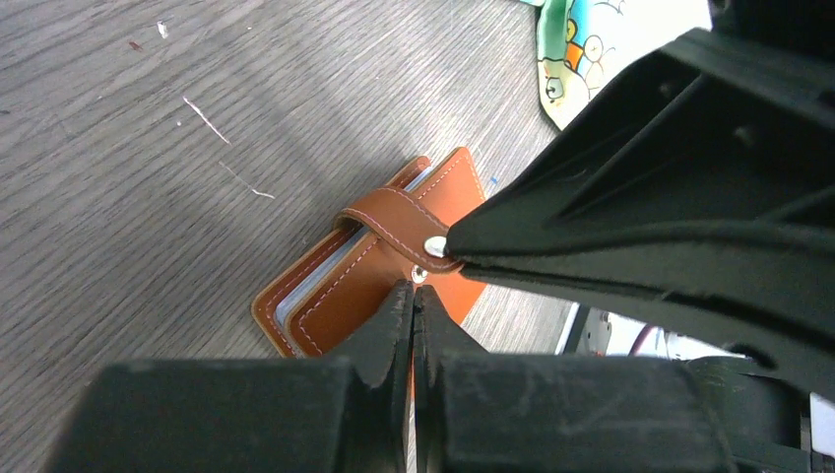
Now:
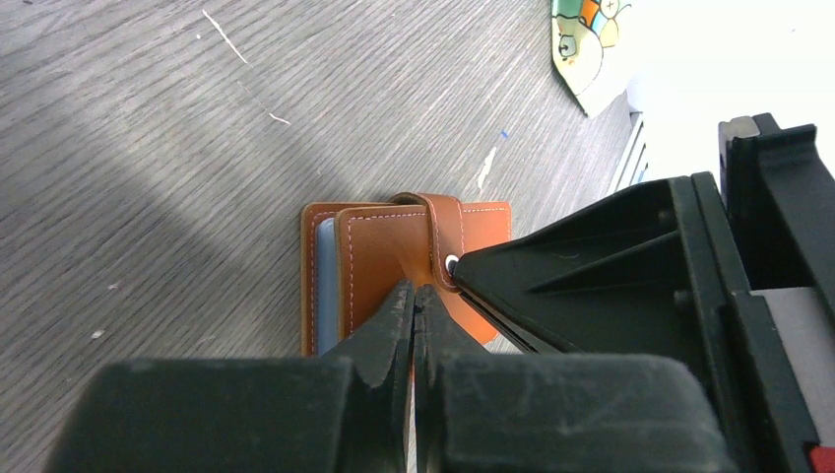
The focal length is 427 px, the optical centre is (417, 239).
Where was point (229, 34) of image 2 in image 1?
[211, 118]
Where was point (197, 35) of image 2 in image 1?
[177, 123]
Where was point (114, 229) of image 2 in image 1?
[92, 324]
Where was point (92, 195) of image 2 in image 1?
[68, 293]
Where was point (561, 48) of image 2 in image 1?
[548, 91]
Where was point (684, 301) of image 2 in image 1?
moved
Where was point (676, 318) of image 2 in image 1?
moved
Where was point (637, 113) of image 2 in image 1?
hidden
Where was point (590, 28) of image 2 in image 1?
[575, 71]
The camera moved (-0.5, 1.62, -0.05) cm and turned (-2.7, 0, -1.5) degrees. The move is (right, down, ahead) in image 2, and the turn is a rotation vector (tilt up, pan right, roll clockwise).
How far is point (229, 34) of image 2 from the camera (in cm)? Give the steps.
Same point in image 1: (211, 118)
Lens distortion: small
Without the rotation = (211, 118) rotated by (2.7, 0, 1.5) degrees = (211, 90)
Disparity in y = 90 − 34 = 56 px
Pixels from centre = 90 − 239 = -149 px
Depth = (focal length × move down − pixels from centre × move ahead) ÷ disparity = (427 × 1.62 − (-149) × (-0.05)) ÷ 56 = (691.74 − 7.45) ÷ 56 = 684.29 ÷ 56 = 12.2 cm
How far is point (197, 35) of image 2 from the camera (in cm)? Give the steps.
Same point in image 1: (177, 123)
Lens distortion: small
Without the rotation = (177, 123) rotated by (2.7, 0, 1.5) degrees = (177, 95)
Disparity in y = 95 − 35 = 60 px
Pixels from centre = 95 − 239 = -144 px
Depth = (focal length × move down − pixels from centre × move ahead) ÷ disparity = (427 × 1.62 − (-144) × (-0.05)) ÷ 60 = (691.74 − 7.2) ÷ 60 = 684.54 ÷ 60 = 11.4 cm
